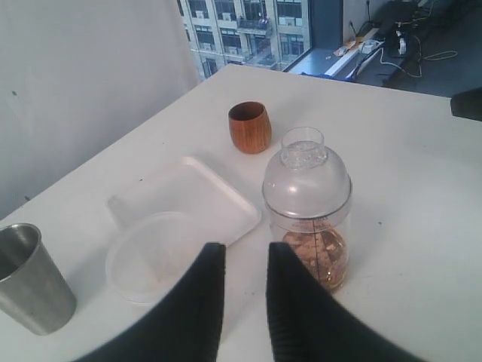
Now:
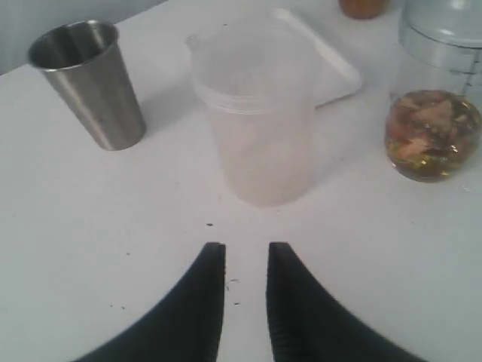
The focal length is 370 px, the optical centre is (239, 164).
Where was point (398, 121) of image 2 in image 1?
hidden
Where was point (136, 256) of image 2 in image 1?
out of view
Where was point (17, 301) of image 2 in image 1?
out of view
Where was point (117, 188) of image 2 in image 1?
out of view
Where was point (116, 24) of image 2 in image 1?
[39, 193]
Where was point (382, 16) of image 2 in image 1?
[268, 150]
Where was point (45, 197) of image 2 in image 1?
out of view
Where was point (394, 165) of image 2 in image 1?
hidden
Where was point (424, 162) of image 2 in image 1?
hidden
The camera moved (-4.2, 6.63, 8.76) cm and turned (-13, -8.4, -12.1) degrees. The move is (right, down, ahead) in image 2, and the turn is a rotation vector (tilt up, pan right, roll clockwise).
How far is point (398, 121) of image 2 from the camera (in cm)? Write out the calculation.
Same point in image 1: hidden, so can't triangulate
Depth ≈ 32.7 cm
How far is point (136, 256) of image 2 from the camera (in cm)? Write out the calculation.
Same point in image 1: out of view, so can't triangulate
Depth ≈ 34.8 cm
